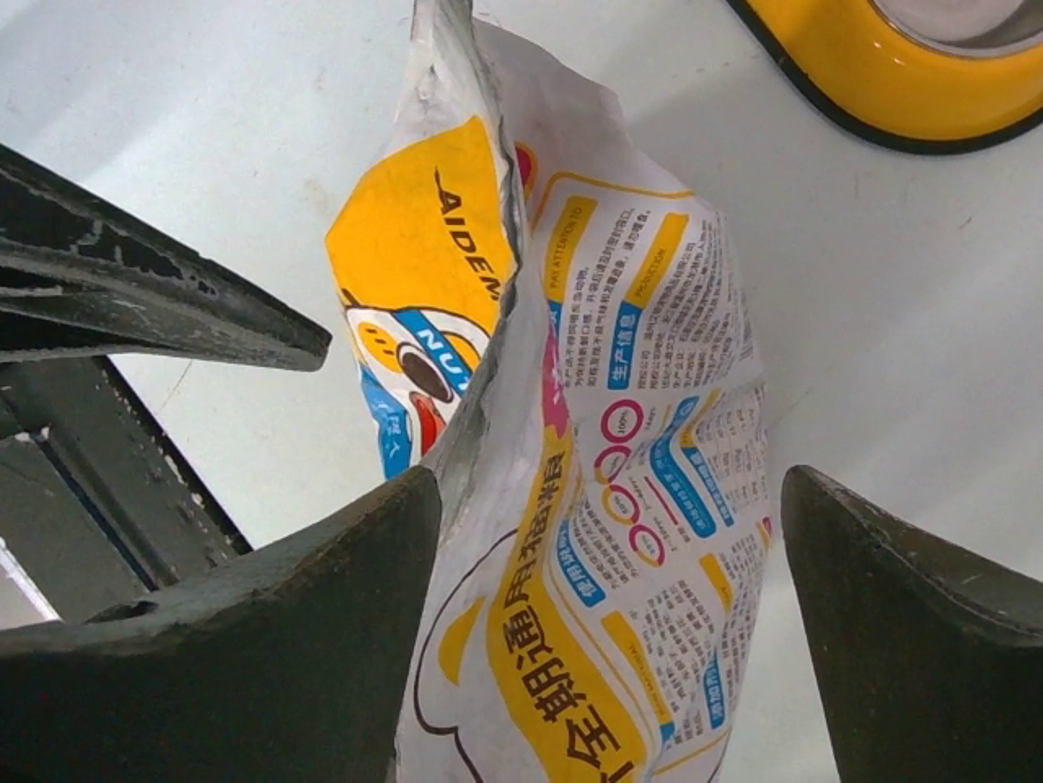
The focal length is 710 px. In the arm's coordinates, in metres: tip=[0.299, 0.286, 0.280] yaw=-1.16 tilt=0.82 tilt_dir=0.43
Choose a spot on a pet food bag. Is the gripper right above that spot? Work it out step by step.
Pet food bag: pixel (644, 452)
Going straight down, the gripper lands at: (618, 419)
Offset right in the picture ≈ 0.011 m
Offset up in the picture ≈ -0.016 m
Picture right, in the arm's axes = (cos(yaw), sin(yaw)) = (cos(-1.16), sin(-1.16)) = (0.399, -0.917)
Picture up, in the arm's axes = (-sin(yaw), cos(yaw)) = (0.917, 0.399)
Move = offset right × picture right + offset up × picture up = 0.011 × (0.399, -0.917) + (-0.016) × (0.917, 0.399) = (-0.010, -0.016) m
Goal = tip + move = (0.299, 0.286) + (-0.010, -0.016) = (0.289, 0.270) m
Distance to move = √((-0.010)² + (-0.016)²) = 0.019 m
Lined up (within 0.02 m)? 0.019 < 0.02, so yes
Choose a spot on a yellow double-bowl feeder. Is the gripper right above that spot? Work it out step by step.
Yellow double-bowl feeder: pixel (936, 74)
Going straight down, the gripper lands at: (618, 419)
Offset right in the picture ≈ 0.167 m
Offset up in the picture ≈ 0.168 m
Picture right, in the arm's axes = (cos(yaw), sin(yaw)) = (cos(-1.16), sin(-1.16)) = (0.399, -0.917)
Picture up, in the arm's axes = (-sin(yaw), cos(yaw)) = (0.917, 0.399)
Move = offset right × picture right + offset up × picture up = 0.167 × (0.399, -0.917) + 0.168 × (0.917, 0.399) = (0.221, -0.086) m
Goal = tip + move = (0.299, 0.286) + (0.221, -0.086) = (0.520, 0.200) m
Distance to move = √(0.221² + (-0.086)²) = 0.237 m
Lined up (within 0.02 m)? 0.237 ≥ 0.02, so no
